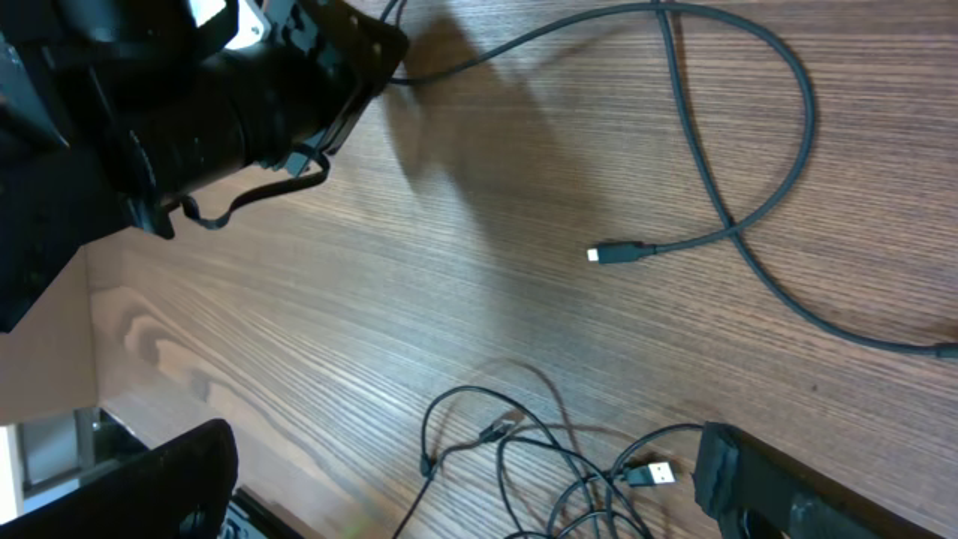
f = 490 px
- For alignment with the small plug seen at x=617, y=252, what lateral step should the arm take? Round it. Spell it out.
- right: eight centimetres
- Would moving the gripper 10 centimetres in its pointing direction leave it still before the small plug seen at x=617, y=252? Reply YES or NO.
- YES
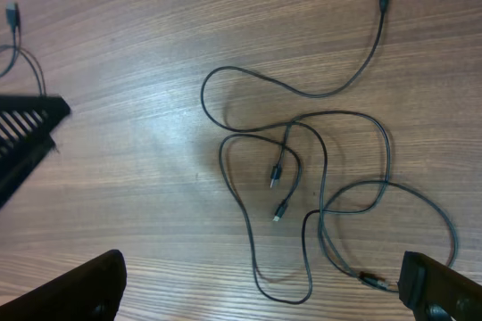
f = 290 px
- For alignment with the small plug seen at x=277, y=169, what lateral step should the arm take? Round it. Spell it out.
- right: one centimetre
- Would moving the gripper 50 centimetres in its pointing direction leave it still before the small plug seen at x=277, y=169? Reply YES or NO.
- NO
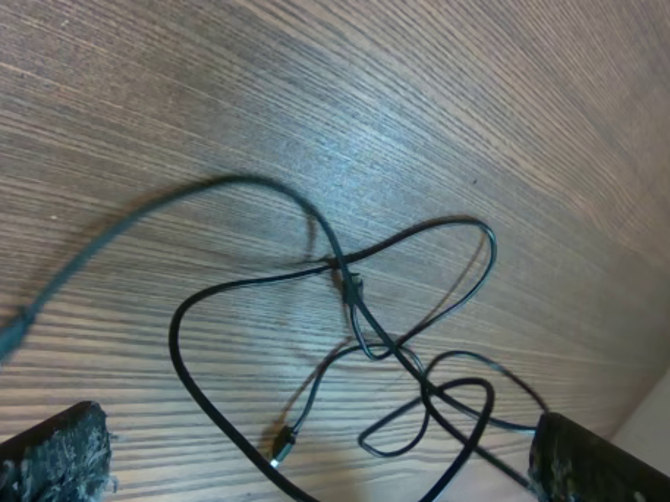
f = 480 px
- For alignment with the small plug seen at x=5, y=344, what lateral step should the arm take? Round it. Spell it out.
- left: twelve centimetres
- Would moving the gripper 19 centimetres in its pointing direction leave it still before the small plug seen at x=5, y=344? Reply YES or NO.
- NO
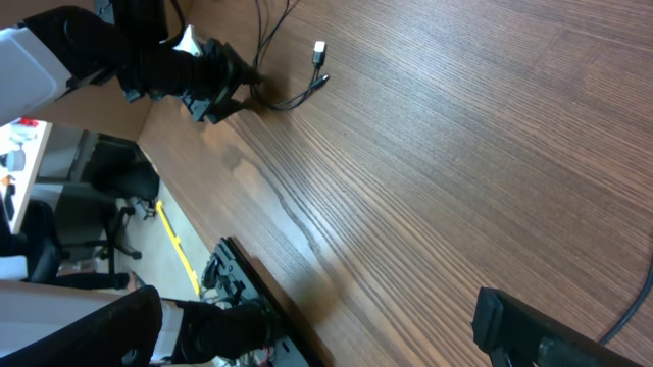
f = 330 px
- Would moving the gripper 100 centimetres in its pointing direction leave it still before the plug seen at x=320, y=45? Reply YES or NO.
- NO
